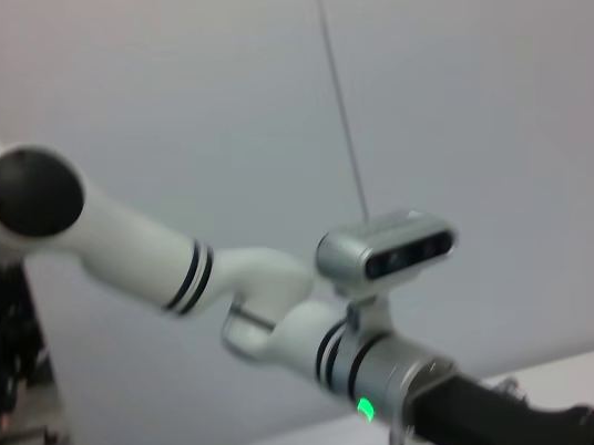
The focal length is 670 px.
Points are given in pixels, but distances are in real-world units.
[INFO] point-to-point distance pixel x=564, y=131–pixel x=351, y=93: 10.3 inches
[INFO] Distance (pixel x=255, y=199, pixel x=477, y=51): 12.4 inches
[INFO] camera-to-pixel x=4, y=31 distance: 30.0 inches
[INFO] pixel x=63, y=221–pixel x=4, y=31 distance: 15.2 inches
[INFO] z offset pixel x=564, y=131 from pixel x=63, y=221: 13.0 inches
